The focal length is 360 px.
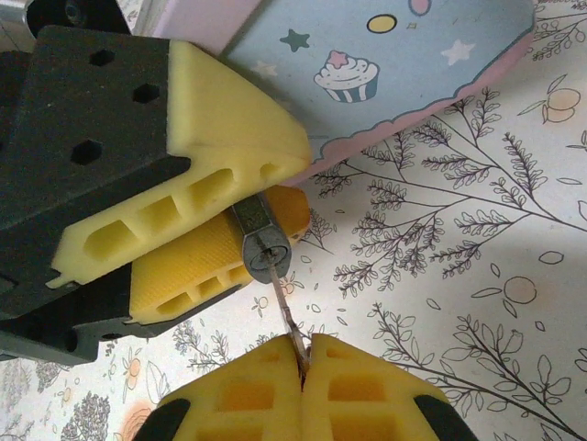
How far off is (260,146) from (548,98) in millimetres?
115

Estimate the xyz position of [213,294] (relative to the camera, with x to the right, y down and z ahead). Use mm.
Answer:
(-27, 24, 115)

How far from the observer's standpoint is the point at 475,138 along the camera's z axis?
0.140m

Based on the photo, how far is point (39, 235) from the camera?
62 mm

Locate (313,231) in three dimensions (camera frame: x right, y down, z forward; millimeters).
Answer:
(8, 6, 172)

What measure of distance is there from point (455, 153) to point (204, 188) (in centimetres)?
10.8

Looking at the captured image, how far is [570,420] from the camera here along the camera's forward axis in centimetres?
9.8

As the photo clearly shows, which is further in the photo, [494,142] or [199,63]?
[494,142]

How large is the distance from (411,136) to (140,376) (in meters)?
0.202

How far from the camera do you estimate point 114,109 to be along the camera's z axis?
7.1 cm

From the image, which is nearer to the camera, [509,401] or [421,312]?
[509,401]

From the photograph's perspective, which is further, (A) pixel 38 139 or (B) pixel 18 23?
(B) pixel 18 23

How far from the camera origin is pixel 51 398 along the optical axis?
26.5 centimetres

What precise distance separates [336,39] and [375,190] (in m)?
0.083

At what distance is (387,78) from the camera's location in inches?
3.78

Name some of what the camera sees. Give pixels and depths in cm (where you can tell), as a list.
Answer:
- key (286, 308)
- light blue tin (385, 83): 9.7 cm
- floral table (477, 277): 12.3 cm

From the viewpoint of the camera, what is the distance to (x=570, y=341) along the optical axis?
4.07 inches

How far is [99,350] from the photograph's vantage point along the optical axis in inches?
9.76
